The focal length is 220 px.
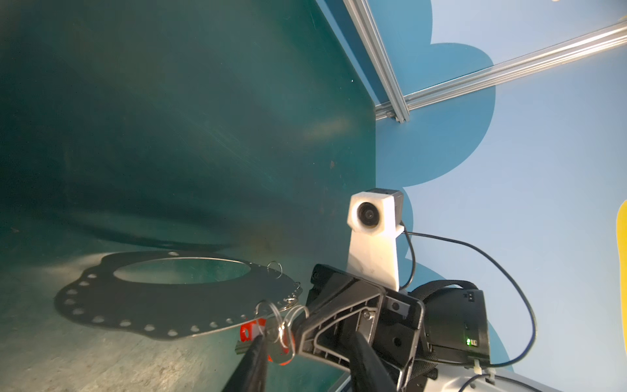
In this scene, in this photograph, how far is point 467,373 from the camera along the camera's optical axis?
0.212 m

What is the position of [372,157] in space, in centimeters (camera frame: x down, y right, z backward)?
(-17.4, 20.0, -68.9)

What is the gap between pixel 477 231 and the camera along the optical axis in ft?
1.938

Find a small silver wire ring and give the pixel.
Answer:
(269, 314)

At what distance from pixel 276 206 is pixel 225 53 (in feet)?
0.604

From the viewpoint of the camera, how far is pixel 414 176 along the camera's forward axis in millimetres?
683

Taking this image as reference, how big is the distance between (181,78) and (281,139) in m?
0.146

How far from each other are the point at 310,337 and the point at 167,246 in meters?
0.150

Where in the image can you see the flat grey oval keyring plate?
[108, 302]

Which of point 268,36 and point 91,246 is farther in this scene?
point 268,36

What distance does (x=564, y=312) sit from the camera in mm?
496

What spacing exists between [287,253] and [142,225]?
0.192 m

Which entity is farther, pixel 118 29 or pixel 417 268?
pixel 417 268

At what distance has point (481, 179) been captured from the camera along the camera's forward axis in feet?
1.951

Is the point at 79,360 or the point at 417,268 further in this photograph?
the point at 417,268

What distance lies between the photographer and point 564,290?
49.8 cm

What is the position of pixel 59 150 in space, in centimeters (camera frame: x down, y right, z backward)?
(-4.2, -16.7, -14.7)

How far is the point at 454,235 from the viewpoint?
61.9cm

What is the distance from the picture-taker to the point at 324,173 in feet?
1.441
